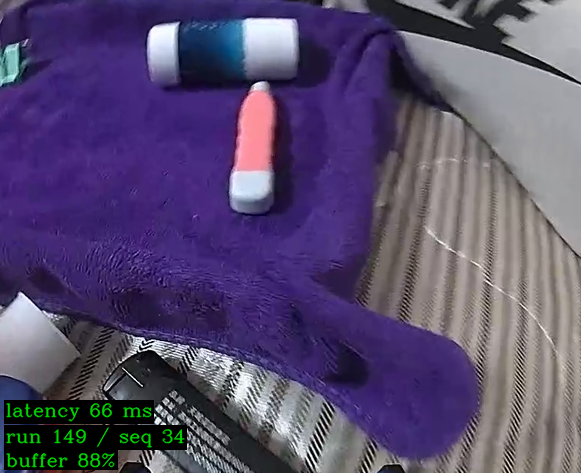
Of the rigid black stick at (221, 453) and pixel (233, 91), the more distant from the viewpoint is pixel (233, 91).
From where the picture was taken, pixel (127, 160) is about 8 inches away.
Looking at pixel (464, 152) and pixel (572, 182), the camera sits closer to pixel (572, 182).
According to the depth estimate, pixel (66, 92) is 10 inches from the camera.
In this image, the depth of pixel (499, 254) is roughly 7 inches.
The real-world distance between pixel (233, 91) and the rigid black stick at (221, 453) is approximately 7 inches.
